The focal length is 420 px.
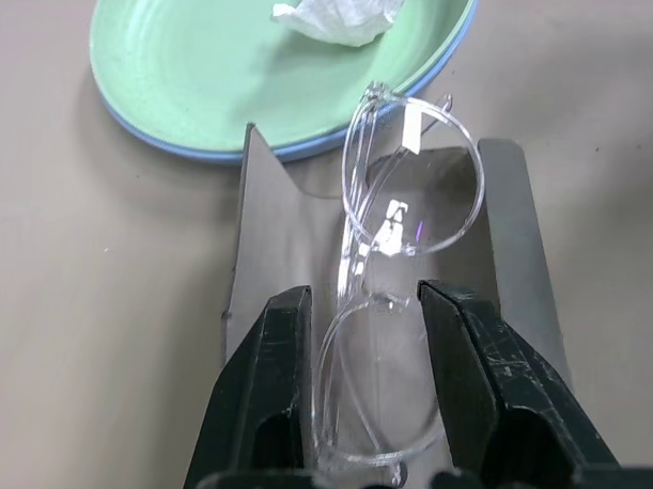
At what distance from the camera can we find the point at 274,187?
158 millimetres

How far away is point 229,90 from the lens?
217 millimetres

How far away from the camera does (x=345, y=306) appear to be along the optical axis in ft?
0.53

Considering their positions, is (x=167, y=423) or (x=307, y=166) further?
(x=307, y=166)

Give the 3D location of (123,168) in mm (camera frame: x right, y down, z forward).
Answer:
(-101, -38, 210)

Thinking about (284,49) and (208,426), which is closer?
(208,426)

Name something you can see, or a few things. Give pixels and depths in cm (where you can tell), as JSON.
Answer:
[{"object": "glasses", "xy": [394, 259]}, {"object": "mint green plate", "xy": [196, 88], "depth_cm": 22.1}, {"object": "light blue plate", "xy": [180, 144], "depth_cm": 18.4}, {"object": "open grey case", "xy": [270, 249], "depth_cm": 14.7}, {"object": "crumpled white scrap", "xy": [340, 14], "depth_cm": 20.9}]

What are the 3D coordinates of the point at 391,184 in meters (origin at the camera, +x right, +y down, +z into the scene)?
(0.026, -0.024, 0.172)

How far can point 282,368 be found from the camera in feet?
0.23

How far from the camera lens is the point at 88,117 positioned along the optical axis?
0.23 m

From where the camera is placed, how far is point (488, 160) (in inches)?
5.94

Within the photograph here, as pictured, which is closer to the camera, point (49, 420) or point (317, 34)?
point (49, 420)

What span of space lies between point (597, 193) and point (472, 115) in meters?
0.06

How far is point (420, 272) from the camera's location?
0.16 metres

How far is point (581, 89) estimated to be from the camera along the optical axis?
7.29 inches

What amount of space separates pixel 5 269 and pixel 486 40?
0.25 meters

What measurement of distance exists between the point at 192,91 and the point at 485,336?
0.20m

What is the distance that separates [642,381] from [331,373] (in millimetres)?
104
